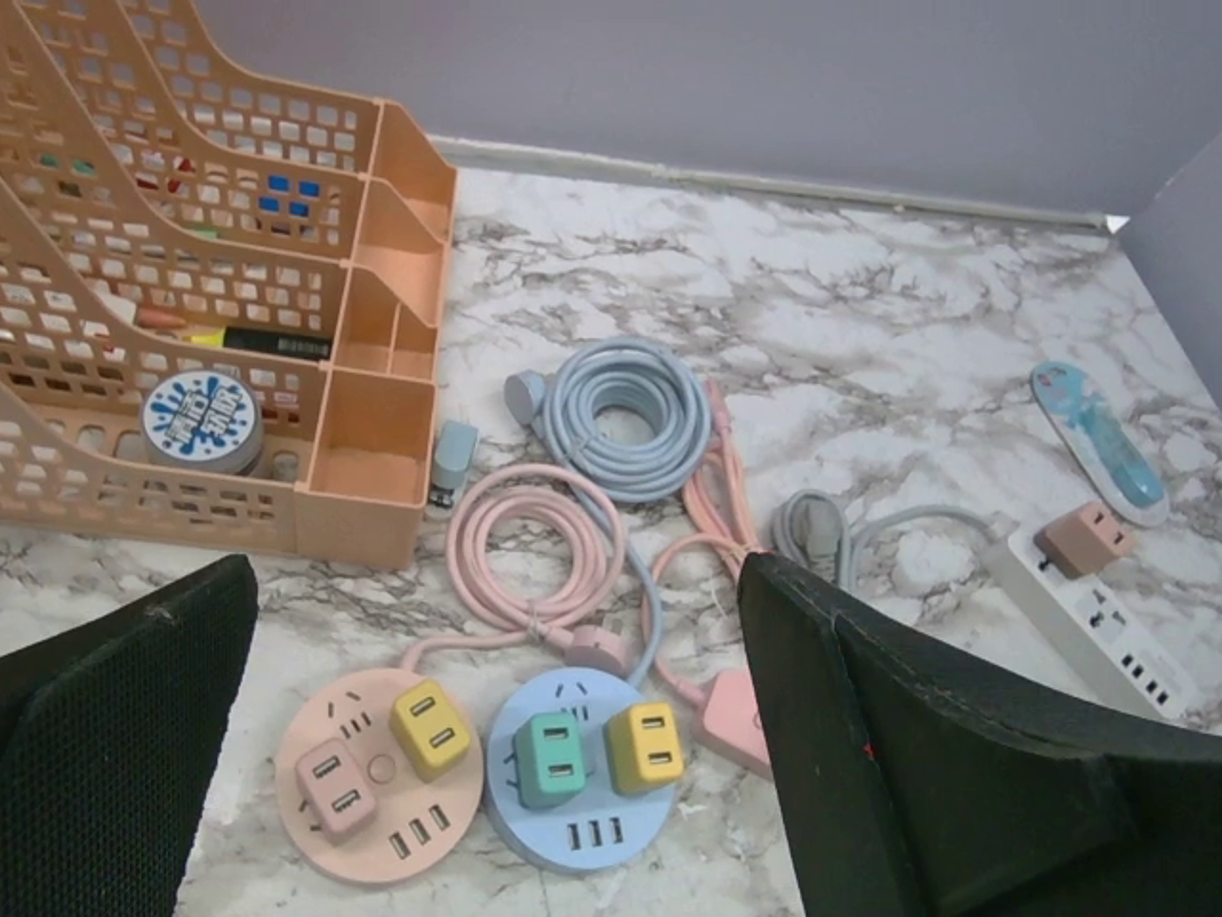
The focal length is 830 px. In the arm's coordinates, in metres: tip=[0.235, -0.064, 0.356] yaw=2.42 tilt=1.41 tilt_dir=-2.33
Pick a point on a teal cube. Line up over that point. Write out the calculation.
Teal cube: at (550, 765)
Going straight down, the gripper lands at: (383, 819)
Error right in the picture: about 0.076 m
Error up in the picture: about 0.021 m
Picture right, in the arm's axes = (cos(yaw), sin(yaw)) = (cos(2.42), sin(2.42)) = (-0.751, 0.661)
Picture up, in the arm's axes = (-sin(yaw), cos(yaw)) = (-0.661, -0.751)
Move = error right * picture right + error up * picture up = 0.076 * (-0.751, 0.661) + 0.021 * (-0.661, -0.751) = (-0.071, 0.034) m
Goal = tip + move = (0.235, -0.064) + (-0.071, 0.034) = (0.164, -0.030) m
Distance to move = sqrt((-0.071)^2 + 0.034^2) = 0.079 m
Lined up before the move (within 0.02 m)? 0.079 >= 0.02, so no
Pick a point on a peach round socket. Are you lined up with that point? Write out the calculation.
Peach round socket: at (398, 830)
Going straight down, the gripper lands at: (383, 819)
Error right in the picture: about 0.007 m
Error up in the picture: about -0.005 m
Picture right, in the arm's axes = (cos(yaw), sin(yaw)) = (cos(2.42), sin(2.42)) = (-0.751, 0.661)
Picture up, in the arm's axes = (-sin(yaw), cos(yaw)) = (-0.661, -0.751)
Move = error right * picture right + error up * picture up = 0.007 * (-0.751, 0.661) + (-0.005) * (-0.661, -0.751) = (-0.002, 0.008) m
Goal = tip + move = (0.235, -0.064) + (-0.002, 0.008) = (0.233, -0.056) m
Distance to move = sqrt((-0.002)^2 + 0.008^2) = 0.008 m
Lined up (within 0.02 m)? 0.008 < 0.02, so yes
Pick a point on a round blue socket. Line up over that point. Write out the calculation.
Round blue socket: at (583, 835)
Going straight down, the gripper lands at: (383, 819)
Error right in the picture: about 0.105 m
Error up in the picture: about -0.006 m
Picture right, in the arm's axes = (cos(yaw), sin(yaw)) = (cos(2.42), sin(2.42)) = (-0.751, 0.661)
Picture up, in the arm's axes = (-sin(yaw), cos(yaw)) = (-0.661, -0.751)
Move = error right * picture right + error up * picture up = 0.105 * (-0.751, 0.661) + (-0.006) * (-0.661, -0.751) = (-0.075, 0.074) m
Goal = tip + move = (0.235, -0.064) + (-0.075, 0.074) = (0.160, 0.010) m
Distance to move = sqrt((-0.075)^2 + 0.074^2) = 0.105 m
Lined up before the move (within 0.02 m)? 0.105 >= 0.02, so no
